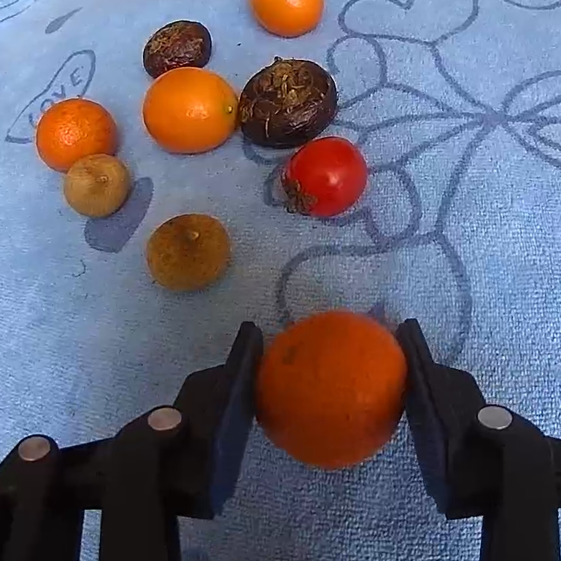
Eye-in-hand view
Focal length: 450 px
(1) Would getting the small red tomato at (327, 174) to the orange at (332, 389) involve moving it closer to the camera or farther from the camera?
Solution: Closer
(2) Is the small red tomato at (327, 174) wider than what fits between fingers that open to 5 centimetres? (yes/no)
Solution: No
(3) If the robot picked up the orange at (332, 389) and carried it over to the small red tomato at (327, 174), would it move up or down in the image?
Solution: Up
